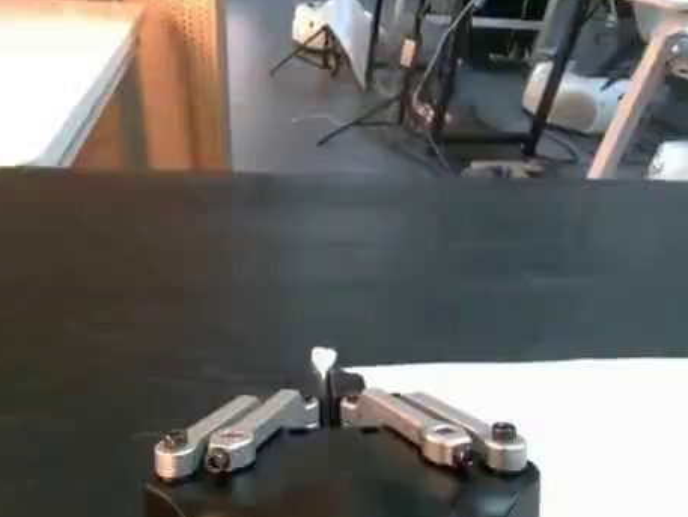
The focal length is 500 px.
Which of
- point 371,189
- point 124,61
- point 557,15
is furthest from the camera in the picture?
point 557,15

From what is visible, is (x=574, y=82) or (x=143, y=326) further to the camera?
(x=574, y=82)

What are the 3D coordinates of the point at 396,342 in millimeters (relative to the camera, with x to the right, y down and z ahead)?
(27, 43, 259)

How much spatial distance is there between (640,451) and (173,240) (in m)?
0.27

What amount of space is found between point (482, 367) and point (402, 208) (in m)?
0.14

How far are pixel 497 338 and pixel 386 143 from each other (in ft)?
7.59

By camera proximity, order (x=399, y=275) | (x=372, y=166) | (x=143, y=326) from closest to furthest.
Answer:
1. (x=143, y=326)
2. (x=399, y=275)
3. (x=372, y=166)

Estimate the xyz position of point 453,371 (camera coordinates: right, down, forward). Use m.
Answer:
(0.053, 0.055, 0.248)

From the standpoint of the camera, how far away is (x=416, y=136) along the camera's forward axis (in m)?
2.58

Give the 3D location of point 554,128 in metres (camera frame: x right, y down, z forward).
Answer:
(1.111, -0.686, 2.739)

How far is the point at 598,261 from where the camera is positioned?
0.33 m

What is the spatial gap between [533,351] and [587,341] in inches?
1.32

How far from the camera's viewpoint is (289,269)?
0.30 m

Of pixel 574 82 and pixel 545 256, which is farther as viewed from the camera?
pixel 574 82

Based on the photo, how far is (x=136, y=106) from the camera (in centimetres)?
91.2

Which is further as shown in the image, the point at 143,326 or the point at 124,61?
the point at 124,61

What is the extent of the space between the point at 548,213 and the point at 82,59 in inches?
21.56

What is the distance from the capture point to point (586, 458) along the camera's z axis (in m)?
0.22

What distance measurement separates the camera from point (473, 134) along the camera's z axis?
249.8 centimetres

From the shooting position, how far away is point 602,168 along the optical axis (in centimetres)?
171.2

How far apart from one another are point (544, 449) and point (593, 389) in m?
0.05

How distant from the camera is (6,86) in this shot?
490mm

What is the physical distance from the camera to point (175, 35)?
818mm
